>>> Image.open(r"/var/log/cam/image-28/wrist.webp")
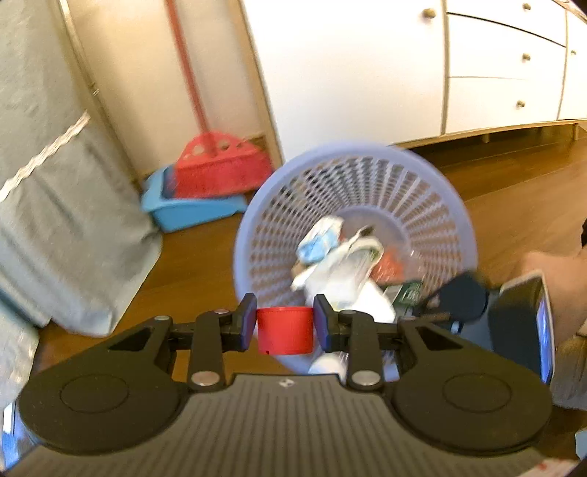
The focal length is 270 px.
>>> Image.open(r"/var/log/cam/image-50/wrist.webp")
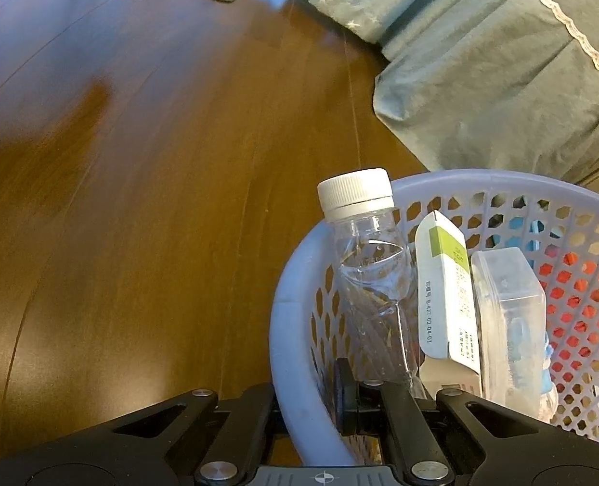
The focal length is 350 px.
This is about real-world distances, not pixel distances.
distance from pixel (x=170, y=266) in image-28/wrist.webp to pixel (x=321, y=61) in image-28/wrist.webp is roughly 51.0 centimetres
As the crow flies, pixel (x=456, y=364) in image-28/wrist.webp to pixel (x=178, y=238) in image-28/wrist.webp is 65.6 centimetres.
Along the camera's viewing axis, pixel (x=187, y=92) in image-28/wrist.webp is 57.7 centimetres out.
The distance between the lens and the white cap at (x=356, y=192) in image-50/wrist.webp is 11.8 centimetres.
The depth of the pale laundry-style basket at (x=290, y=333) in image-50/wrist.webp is 9.7 centimetres.
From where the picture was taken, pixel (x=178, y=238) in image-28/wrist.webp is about 63.0 centimetres away.
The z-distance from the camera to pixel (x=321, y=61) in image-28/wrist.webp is 37.4 centimetres.
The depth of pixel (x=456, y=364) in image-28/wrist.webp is 5.9 centimetres.
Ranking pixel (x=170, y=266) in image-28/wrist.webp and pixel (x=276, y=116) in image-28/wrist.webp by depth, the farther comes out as pixel (x=170, y=266) in image-28/wrist.webp.
